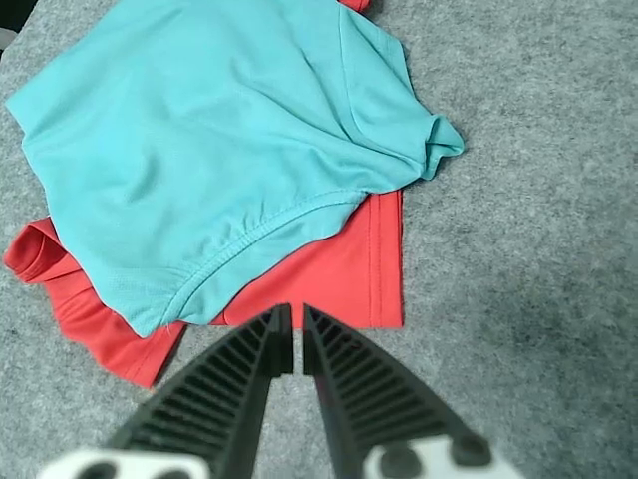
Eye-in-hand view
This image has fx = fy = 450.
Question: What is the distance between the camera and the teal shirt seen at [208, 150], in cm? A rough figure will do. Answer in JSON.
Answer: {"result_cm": 29}

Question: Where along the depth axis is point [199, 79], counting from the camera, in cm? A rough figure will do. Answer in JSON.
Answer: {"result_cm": 29}

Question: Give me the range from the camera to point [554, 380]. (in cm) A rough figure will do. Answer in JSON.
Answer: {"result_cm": 23}

